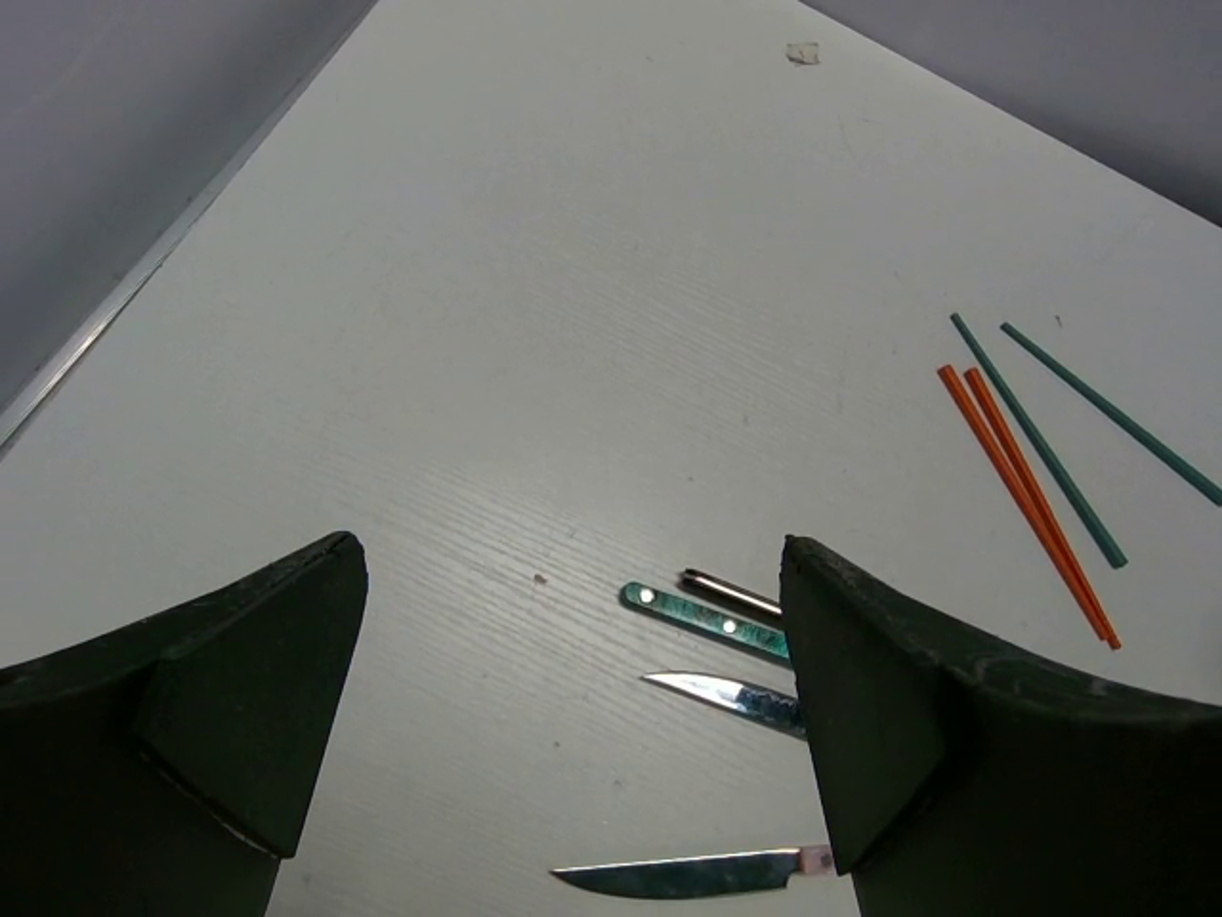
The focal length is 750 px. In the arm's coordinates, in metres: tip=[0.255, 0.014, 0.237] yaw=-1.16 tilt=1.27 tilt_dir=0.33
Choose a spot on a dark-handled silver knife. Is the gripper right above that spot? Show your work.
Dark-handled silver knife: at (760, 870)
Where the gripper would land: (468, 671)
Gap right in the picture ≈ 0.144 m
Gap up in the picture ≈ -0.089 m
Picture right, in the arm's axes = (cos(yaw), sin(yaw)) = (cos(-1.16), sin(-1.16)) = (0.399, -0.917)
Picture up, in the arm's axes = (-sin(yaw), cos(yaw)) = (0.917, 0.399)
Move = gap right × picture right + gap up × picture up = 0.144 × (0.399, -0.917) + (-0.089) × (0.917, 0.399) = (-0.024, -0.168) m
Target = tip + move = (0.255, 0.014) + (-0.024, -0.168) = (0.231, -0.154) m
Distance to move = √((-0.024)² + (-0.168)²) = 0.170 m
Lined up (within 0.02 m)? 0.170 ≥ 0.02, so no
